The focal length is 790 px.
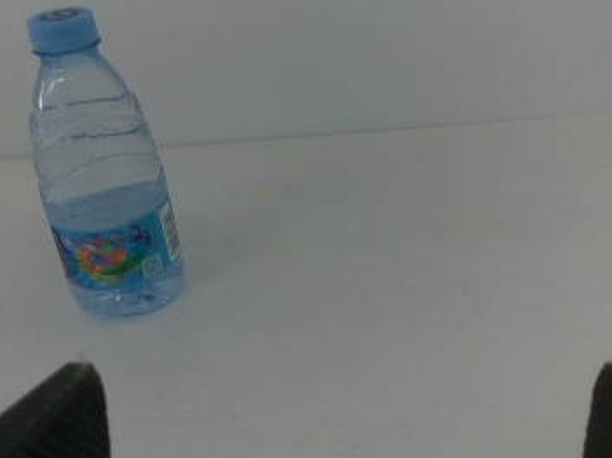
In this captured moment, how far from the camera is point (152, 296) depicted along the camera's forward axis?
447mm

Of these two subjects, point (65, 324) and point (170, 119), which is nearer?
point (65, 324)

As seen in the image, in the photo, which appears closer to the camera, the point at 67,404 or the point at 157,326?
the point at 67,404

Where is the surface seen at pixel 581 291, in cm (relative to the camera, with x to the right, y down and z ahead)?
(15.1, 3.4, 43.4)

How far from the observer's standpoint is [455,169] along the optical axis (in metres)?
0.574

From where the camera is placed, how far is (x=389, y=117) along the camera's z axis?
647 millimetres

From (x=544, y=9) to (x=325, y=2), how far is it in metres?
0.165

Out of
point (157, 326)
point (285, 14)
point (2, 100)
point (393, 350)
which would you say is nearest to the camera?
point (393, 350)

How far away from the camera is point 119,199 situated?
0.417 meters

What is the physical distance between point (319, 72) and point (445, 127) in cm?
11.2

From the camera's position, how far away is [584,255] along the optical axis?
46.4cm

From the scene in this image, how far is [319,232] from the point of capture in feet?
1.687

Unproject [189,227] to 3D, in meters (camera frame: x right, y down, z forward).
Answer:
(-0.079, -0.001, 0.533)

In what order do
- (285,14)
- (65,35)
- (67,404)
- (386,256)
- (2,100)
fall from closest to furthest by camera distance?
(67,404), (65,35), (386,256), (285,14), (2,100)

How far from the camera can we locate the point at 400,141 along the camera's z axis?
624 millimetres

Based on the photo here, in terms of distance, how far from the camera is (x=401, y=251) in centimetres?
48.5

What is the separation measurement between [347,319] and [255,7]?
11.20 inches

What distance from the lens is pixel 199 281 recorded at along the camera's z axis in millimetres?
475

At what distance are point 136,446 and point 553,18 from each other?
438 mm

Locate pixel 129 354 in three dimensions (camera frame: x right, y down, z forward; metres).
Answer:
(-0.093, 0.066, 0.419)

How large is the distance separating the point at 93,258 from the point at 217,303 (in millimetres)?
74

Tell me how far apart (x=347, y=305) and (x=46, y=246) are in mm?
218

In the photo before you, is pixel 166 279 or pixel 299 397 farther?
pixel 166 279
